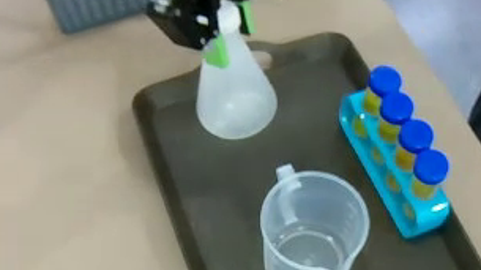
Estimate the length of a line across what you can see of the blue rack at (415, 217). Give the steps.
Physical size ≈ 17.6 cm
Opposite edges: (354, 93), (431, 229)
Size in the image = sqrt((431 - 354)^2 + (229 - 93)^2) = 156 px
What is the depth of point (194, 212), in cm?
62.4
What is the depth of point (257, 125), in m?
0.58
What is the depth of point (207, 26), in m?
0.45
